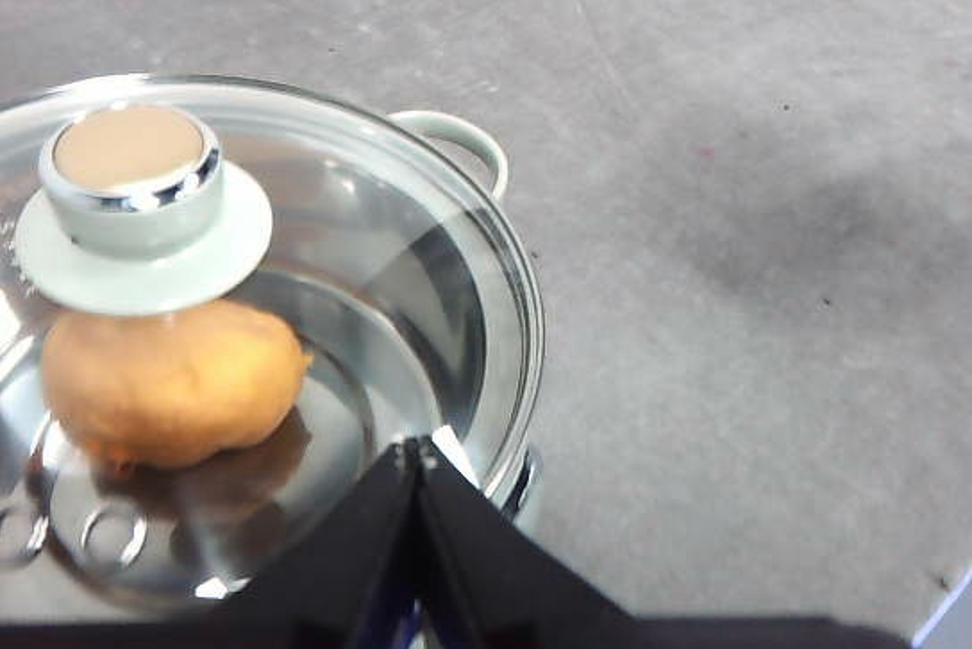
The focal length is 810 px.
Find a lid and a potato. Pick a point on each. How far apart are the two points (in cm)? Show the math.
Lid: pixel (40, 553), depth ≈ 28.3 cm
Potato: pixel (168, 388), depth ≈ 26.0 cm
Offset across the image ≈ 7.8 cm
Depth offset = 28.3 − 26.0 = 2.3 cm
Total distance = √(offset across the image² + depth offset²) = √(7.8² + 2.3²) = 8.1 cm
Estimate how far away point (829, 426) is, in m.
0.396
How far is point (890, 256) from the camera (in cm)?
47.2
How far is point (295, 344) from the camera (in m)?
0.297
